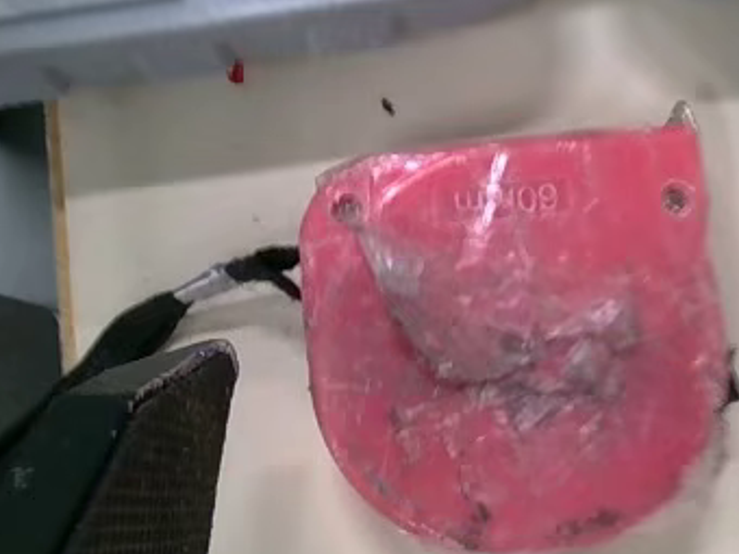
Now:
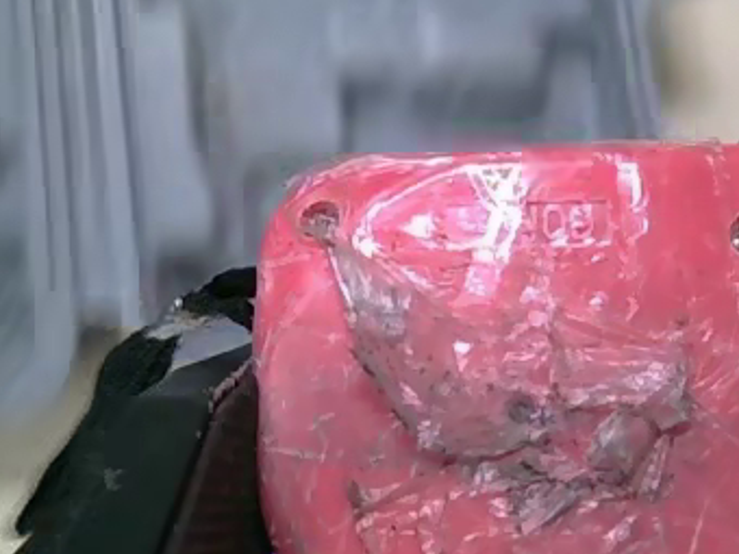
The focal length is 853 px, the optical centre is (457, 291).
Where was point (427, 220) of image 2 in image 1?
moved
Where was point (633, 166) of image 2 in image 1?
moved
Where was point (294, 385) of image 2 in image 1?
moved
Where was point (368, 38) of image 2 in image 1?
out of view
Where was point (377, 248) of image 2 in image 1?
moved
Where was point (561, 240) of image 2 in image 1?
moved
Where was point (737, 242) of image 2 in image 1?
moved
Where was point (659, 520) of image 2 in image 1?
moved
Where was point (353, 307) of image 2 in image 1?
moved
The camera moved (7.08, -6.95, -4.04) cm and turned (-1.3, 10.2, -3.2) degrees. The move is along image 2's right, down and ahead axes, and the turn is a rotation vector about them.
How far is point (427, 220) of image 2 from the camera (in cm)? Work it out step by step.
Match in image 1: it moved, so can't triangulate
Depth by eye ≈ 8.6 cm
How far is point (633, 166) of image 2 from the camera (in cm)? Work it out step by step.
Match in image 1: it moved, so can't triangulate
Depth by eye ≈ 8.7 cm
